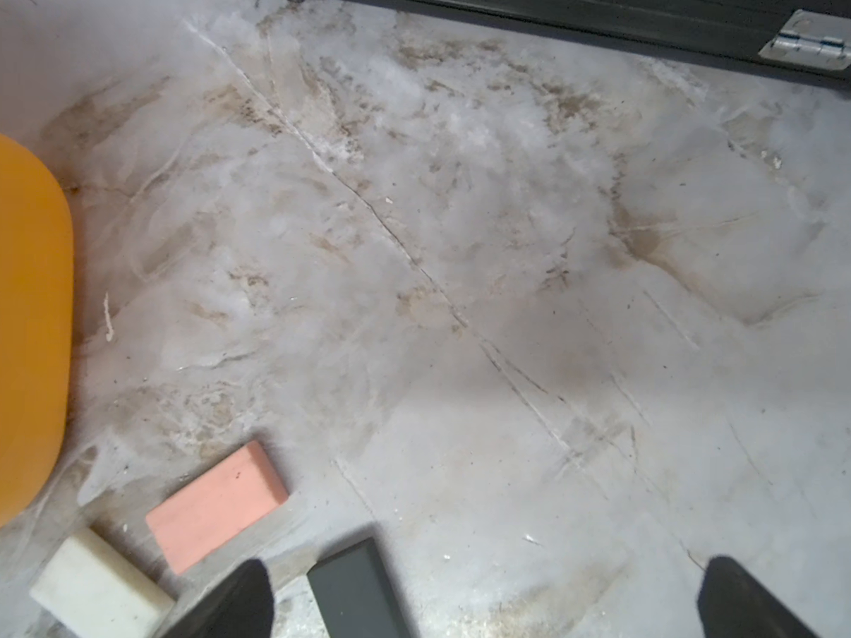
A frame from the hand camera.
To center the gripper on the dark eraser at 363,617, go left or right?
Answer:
left
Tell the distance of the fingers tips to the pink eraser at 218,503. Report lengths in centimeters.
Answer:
approximately 13.0 centimeters
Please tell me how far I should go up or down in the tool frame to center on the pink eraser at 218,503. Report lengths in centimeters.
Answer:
down: 4.9 centimeters
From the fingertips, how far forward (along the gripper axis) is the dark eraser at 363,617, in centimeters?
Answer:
approximately 4.6 centimeters
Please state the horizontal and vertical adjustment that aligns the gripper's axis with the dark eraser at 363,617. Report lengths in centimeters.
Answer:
left: 4.6 centimeters / down: 8.1 centimeters
